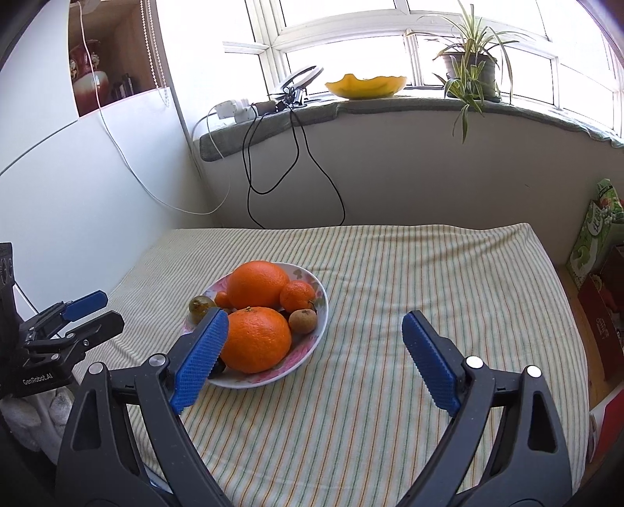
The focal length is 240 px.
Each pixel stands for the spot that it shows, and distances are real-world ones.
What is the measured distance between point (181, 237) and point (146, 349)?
316 millimetres

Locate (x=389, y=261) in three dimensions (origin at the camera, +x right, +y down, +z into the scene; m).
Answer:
(0.102, 0.020, 0.315)

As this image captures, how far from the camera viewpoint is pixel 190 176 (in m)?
0.64

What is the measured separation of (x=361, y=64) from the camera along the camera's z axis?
936 mm

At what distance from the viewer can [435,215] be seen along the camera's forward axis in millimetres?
522

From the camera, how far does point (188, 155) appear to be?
24.39 inches

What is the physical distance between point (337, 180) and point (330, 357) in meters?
0.42

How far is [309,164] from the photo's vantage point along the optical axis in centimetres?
54.3

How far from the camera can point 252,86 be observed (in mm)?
958

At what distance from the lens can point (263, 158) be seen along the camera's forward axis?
0.56 m

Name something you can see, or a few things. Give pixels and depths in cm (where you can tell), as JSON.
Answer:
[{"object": "floral plate", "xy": [321, 311], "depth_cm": 24.1}, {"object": "striped cloth", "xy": [429, 281], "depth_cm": 27.4}, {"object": "potted plant", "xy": [468, 66]}, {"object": "yellow bowl", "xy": [365, 86], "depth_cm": 40.2}]

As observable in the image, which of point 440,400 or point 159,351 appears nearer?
point 440,400

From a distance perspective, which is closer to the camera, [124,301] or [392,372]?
[392,372]

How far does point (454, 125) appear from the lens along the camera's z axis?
38.3cm

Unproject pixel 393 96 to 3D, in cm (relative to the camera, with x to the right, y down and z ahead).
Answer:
(17.9, -34.0, 44.4)

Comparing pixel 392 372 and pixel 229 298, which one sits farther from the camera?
pixel 229 298

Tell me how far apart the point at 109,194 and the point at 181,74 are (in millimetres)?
424

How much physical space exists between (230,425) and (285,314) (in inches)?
5.34
